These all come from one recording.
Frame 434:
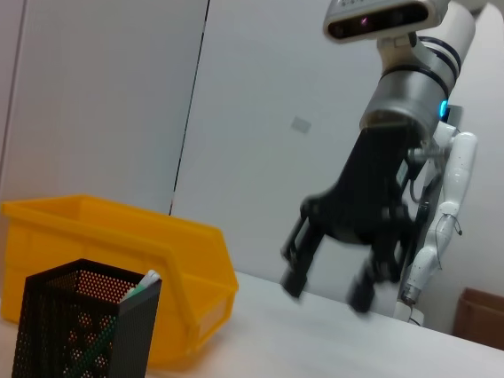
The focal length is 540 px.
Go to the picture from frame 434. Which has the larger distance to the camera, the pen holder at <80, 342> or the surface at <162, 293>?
The surface at <162, 293>, I'd say.
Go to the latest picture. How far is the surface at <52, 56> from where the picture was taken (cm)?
Maybe 58.1 cm.
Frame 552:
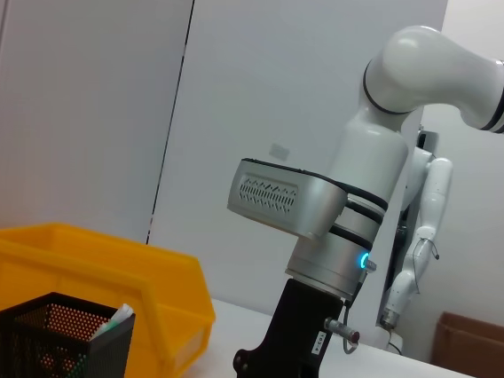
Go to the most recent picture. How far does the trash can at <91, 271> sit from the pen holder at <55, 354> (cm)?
About 14.1 cm.
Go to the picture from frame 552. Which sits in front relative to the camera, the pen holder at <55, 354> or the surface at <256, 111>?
It looks like the pen holder at <55, 354> is nearer.
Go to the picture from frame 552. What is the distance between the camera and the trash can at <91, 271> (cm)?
Somewhere near 47.5 cm.
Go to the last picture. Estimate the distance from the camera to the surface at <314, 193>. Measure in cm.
Somewhere near 39.8 cm.
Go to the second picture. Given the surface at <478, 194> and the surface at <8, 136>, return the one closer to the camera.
Going with the surface at <8, 136>.
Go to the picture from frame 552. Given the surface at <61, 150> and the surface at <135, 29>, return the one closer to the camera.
Pretty sure it's the surface at <61, 150>.
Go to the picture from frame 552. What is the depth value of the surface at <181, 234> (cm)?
Somewhere near 91.5 cm.
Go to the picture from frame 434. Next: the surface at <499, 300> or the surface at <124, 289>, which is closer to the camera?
The closer one is the surface at <124, 289>.
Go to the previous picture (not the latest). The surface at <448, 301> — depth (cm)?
Roughly 274.6 cm from the viewpoint.
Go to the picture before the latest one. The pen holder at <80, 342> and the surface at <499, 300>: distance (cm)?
I get 261.5 cm.
